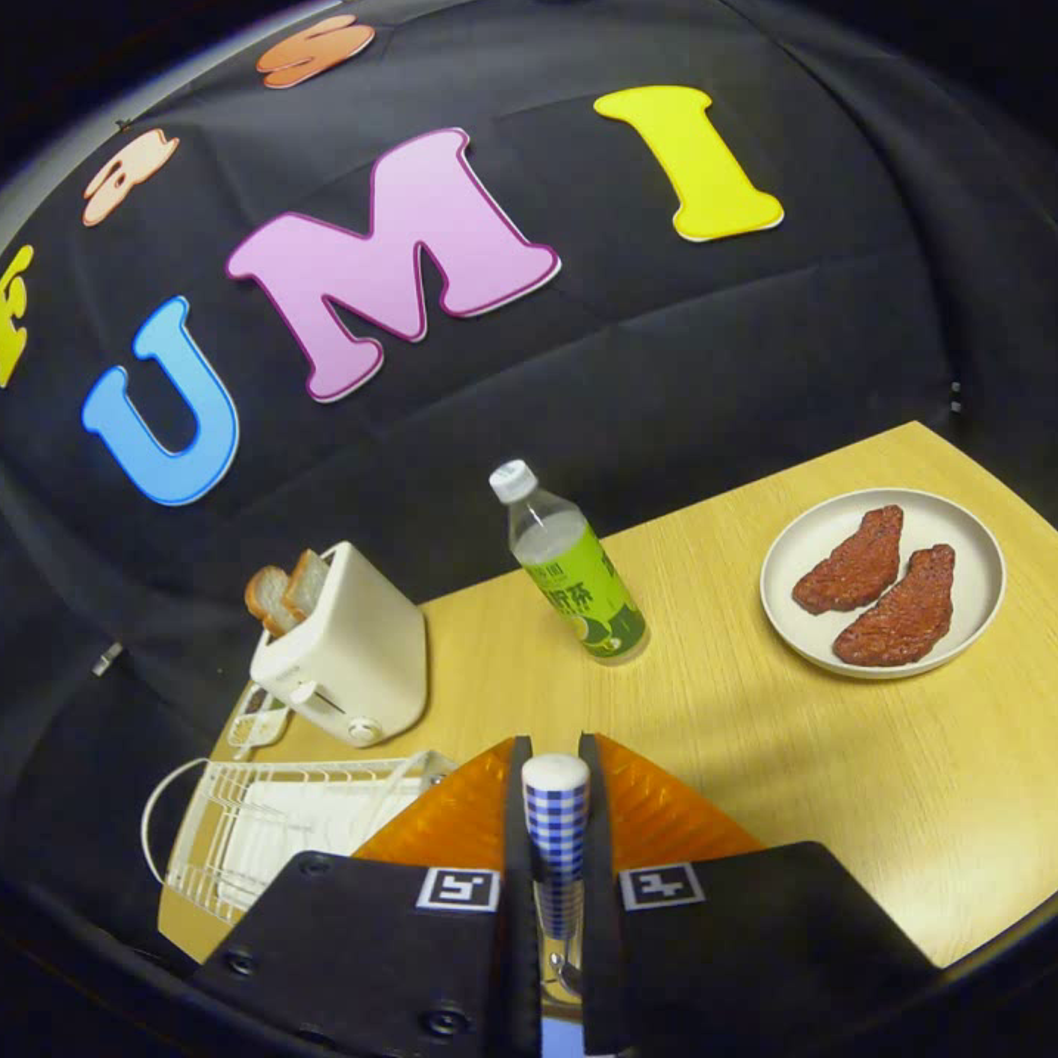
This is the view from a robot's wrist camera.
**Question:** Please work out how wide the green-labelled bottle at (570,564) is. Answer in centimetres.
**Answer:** approx. 5.5 centimetres

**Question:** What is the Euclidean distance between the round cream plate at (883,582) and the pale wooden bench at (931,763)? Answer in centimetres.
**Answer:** approx. 16.3 centimetres

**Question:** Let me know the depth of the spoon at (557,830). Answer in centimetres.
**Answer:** approx. 8.1 centimetres

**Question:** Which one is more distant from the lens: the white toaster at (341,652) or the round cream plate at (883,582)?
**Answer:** the white toaster

